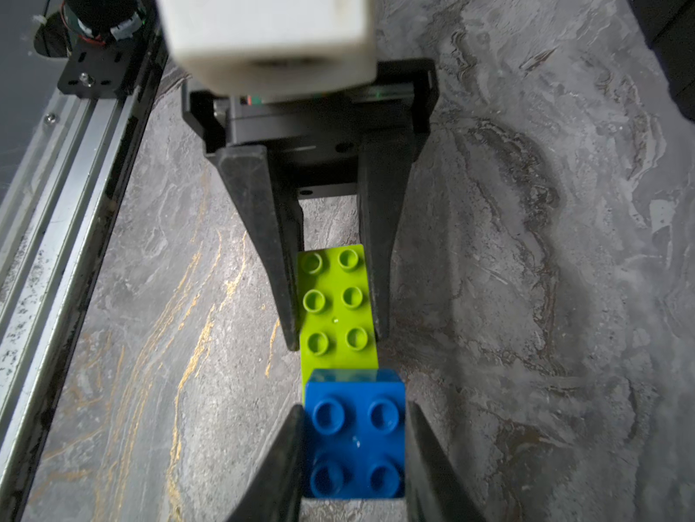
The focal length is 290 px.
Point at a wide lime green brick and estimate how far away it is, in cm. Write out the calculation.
Pixel: (333, 287)
Edge pixels: (301, 320), (371, 311)
Size in the image = sqrt((371 - 301)**2 + (320 - 311)**2) = 71 px
Real size ~ 3.1 cm
Distance = focal length * real size / size in the image = 290 * 3.1 / 71 = 12.7 cm
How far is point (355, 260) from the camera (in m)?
0.132
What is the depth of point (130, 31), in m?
0.322
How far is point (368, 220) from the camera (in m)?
0.123
